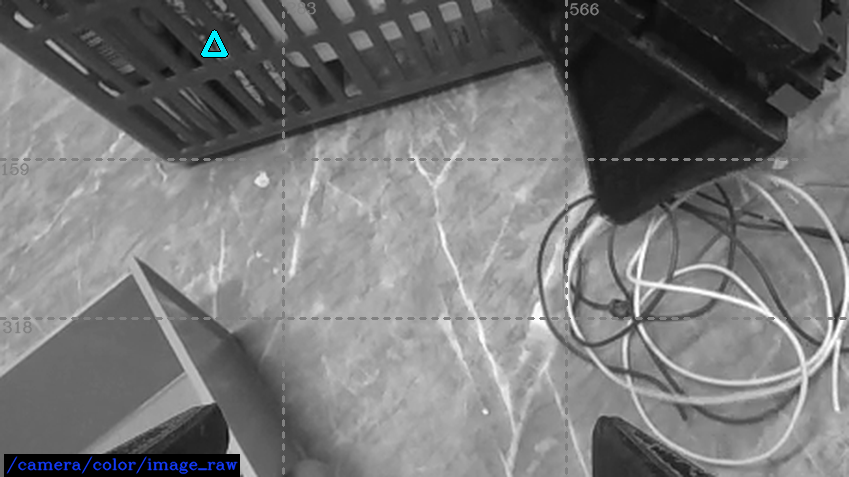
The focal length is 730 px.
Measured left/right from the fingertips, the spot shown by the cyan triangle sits 10 cm to the left.
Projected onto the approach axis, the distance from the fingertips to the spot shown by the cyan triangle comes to 24 cm.
